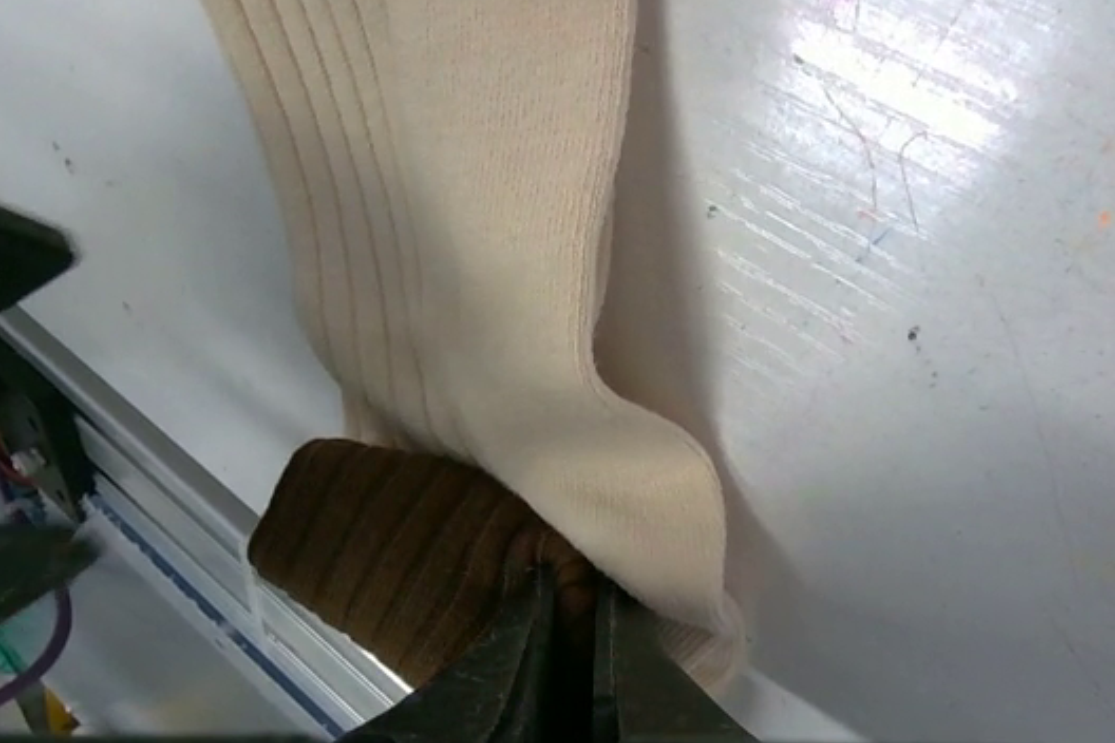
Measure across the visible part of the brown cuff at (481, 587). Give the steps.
True size ~ 3.7 cm
Edges: (404, 677), (541, 519)
Size in the image = sqrt((541 - 404)**2 + (677 - 519)**2) = 209 px
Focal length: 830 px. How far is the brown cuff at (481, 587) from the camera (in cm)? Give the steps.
Distance from the camera = focal length * true size / size in the image = 830 * 3.7 / 209 = 14.7 cm
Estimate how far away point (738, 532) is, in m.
0.131
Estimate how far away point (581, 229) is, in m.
0.108
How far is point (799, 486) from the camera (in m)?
0.119
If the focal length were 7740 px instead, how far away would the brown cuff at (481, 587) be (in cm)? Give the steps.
Distance from the camera = focal length * true size / size in the image = 7740 * 3.7 / 209 = 137.0 cm
